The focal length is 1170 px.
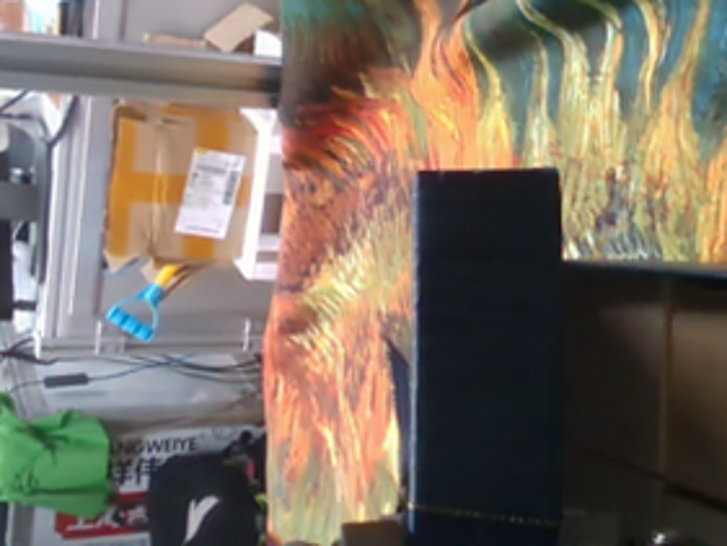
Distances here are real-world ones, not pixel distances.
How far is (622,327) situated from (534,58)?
20.5 centimetres

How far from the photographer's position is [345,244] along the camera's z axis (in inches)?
29.13

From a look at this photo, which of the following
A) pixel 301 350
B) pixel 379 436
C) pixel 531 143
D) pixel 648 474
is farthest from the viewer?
pixel 301 350

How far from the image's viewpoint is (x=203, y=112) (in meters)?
1.735

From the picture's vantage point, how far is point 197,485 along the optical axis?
293.6cm

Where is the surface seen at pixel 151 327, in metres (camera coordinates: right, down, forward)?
(-0.342, 0.087, 1.970)

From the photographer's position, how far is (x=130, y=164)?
5.600 ft

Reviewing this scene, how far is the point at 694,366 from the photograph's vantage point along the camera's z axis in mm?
324

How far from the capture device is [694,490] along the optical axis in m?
0.324

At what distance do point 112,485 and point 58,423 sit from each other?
22.0 cm

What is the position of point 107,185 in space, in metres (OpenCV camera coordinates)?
(-0.371, -0.130, 1.763)

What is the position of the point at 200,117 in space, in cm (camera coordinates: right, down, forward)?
(-23.6, -22.7, 173.4)

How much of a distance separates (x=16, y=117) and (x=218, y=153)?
21.35 inches

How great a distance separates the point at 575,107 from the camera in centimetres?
49.6

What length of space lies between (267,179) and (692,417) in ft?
4.857

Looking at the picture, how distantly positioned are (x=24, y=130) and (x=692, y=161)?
1.814 meters

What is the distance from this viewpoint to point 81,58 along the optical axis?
671mm

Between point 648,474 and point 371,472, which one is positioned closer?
point 648,474

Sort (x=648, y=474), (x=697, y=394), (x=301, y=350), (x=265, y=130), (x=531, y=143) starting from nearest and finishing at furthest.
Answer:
(x=697, y=394) → (x=648, y=474) → (x=531, y=143) → (x=301, y=350) → (x=265, y=130)

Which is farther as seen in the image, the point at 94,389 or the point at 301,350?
the point at 94,389

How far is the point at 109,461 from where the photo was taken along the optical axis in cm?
289.6

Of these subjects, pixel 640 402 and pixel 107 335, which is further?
pixel 107 335

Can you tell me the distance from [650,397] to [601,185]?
15.2 centimetres
